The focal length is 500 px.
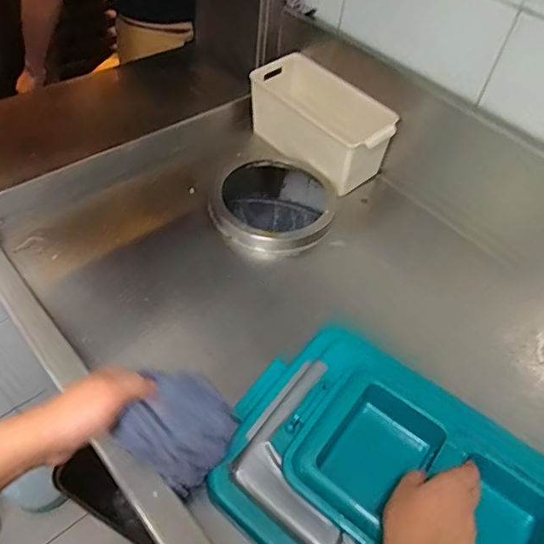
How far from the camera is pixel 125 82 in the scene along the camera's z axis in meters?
1.07

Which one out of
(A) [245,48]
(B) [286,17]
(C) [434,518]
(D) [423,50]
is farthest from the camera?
(A) [245,48]

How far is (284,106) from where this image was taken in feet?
3.31

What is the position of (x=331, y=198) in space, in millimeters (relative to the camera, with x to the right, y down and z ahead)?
(107, -134, 906)

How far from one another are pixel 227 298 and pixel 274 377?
6.94 inches

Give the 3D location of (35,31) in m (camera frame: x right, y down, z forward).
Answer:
(-0.569, -0.577, 1.198)

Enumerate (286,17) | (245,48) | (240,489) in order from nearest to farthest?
(240,489), (286,17), (245,48)

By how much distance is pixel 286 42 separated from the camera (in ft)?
3.34

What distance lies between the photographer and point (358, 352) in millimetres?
658

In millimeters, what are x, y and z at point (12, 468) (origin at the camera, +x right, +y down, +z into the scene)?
(-209, 158, 397)

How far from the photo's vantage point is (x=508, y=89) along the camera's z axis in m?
0.75

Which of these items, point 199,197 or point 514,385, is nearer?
point 514,385

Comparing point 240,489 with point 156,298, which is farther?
point 156,298

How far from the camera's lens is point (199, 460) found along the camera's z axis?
1.700 feet

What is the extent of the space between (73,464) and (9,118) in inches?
27.12

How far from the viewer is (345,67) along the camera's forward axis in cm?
109.4

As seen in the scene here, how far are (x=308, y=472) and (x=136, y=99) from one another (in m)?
0.87

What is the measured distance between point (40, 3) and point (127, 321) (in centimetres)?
84.4

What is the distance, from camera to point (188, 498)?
562 mm

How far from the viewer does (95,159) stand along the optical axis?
85.2 cm

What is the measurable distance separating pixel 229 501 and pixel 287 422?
0.11 m

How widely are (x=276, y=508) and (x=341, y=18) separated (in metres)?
0.81

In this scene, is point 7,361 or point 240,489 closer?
point 240,489
